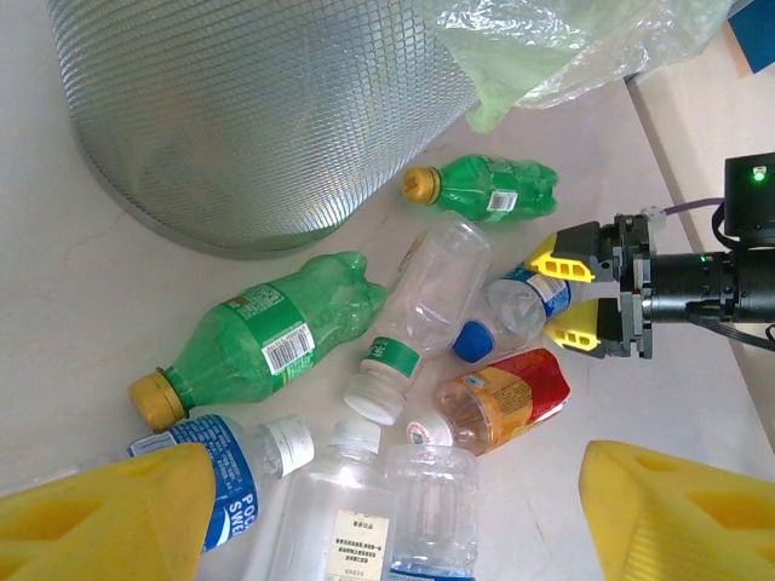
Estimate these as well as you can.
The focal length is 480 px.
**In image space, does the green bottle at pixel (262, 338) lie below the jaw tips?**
no

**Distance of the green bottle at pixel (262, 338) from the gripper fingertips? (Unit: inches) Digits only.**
7

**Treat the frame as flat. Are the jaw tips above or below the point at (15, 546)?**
above

